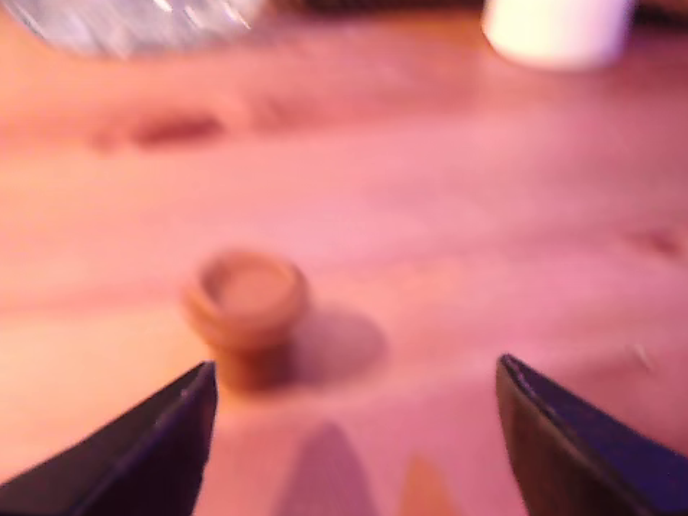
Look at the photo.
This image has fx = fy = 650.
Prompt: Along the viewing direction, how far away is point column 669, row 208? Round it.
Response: 23 cm.

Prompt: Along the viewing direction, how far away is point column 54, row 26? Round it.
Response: 33 cm.

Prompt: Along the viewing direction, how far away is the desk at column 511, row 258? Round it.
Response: 21 cm.

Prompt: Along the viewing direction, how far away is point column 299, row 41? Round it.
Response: 34 cm.

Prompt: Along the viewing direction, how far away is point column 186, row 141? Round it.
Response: 26 cm.

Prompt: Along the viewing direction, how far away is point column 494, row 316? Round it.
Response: 19 cm.

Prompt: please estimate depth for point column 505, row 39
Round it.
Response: 34 cm.

